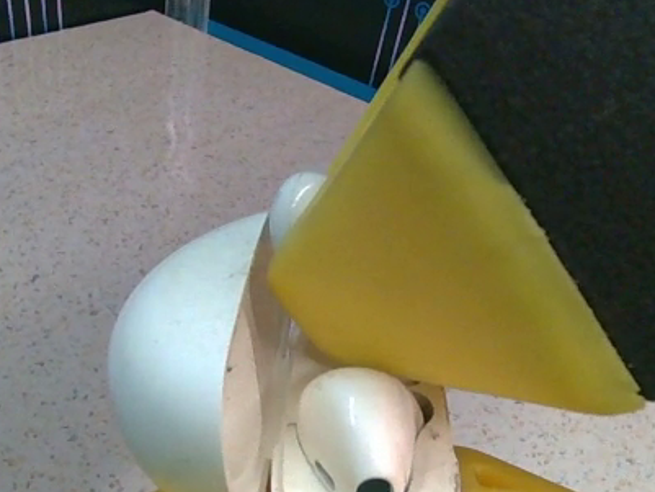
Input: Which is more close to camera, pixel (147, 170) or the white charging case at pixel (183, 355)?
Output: The white charging case at pixel (183, 355).
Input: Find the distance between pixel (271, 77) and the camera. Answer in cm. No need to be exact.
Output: 66 cm.
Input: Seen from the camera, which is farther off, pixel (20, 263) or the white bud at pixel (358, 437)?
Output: Pixel (20, 263).
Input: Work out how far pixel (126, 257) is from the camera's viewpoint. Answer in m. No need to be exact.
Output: 0.40 m.
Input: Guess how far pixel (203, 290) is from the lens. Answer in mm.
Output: 68 mm.
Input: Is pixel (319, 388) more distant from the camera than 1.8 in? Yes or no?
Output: Yes.
